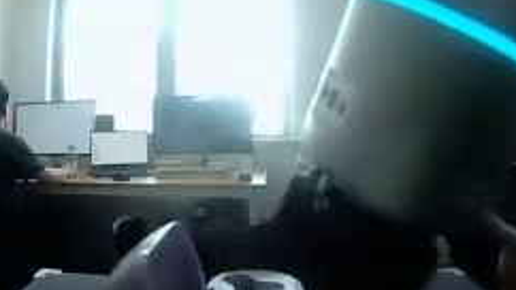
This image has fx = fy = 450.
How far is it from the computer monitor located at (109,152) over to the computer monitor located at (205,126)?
58.0cm
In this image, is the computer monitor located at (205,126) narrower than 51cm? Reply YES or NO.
YES
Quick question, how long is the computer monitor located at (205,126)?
55.7cm
